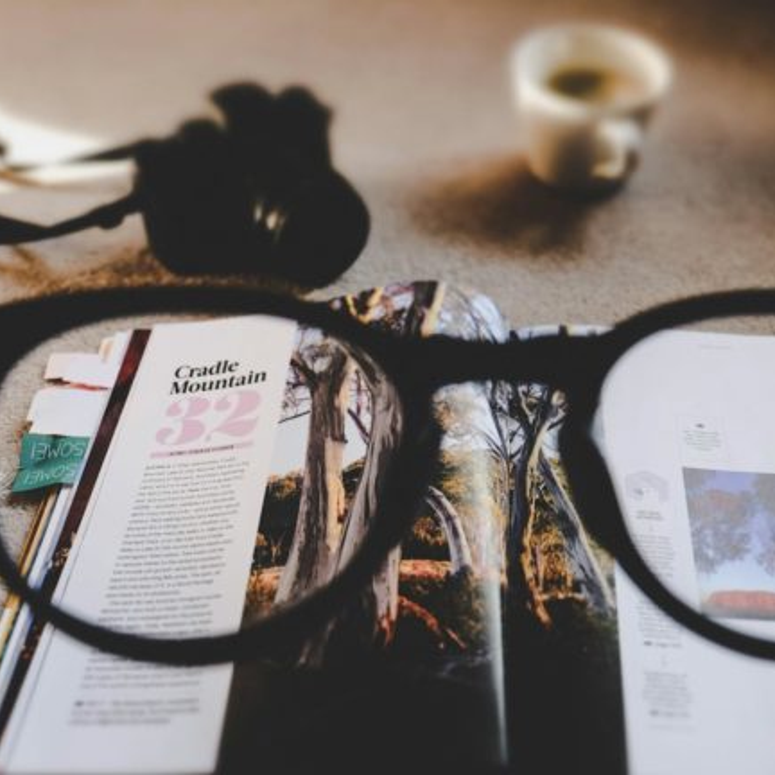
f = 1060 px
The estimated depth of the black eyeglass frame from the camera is 126 mm.
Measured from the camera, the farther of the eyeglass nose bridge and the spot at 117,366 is the spot at 117,366.
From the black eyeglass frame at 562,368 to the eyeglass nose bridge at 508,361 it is 6 mm.
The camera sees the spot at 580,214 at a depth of 179 mm.
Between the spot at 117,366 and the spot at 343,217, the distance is 42 mm.
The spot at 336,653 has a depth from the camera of 121 mm.
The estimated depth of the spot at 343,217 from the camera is 169 mm.
